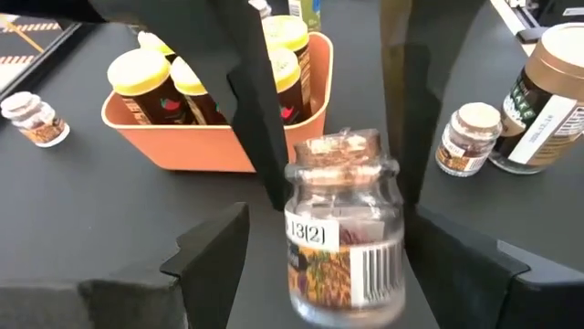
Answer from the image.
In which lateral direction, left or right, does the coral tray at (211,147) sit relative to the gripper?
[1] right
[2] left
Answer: 2
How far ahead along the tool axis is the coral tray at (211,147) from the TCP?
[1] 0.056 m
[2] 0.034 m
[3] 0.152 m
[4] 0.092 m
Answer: 3
